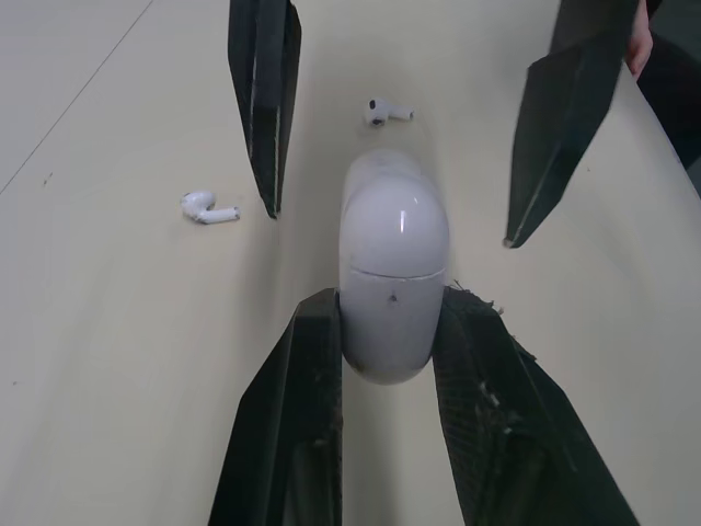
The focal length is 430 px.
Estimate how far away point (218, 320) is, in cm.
19.0
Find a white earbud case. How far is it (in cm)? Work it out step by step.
Pixel: (392, 274)
Endpoints: (338, 267), (446, 267)
Span in the image = 446 - 338 = 108 px
True span ~ 2.0 cm
Distance from the camera = focal length * true span / span in the image = 430 * 2.0 / 108 = 8.0 cm
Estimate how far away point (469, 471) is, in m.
0.070
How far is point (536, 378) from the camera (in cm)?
6.6
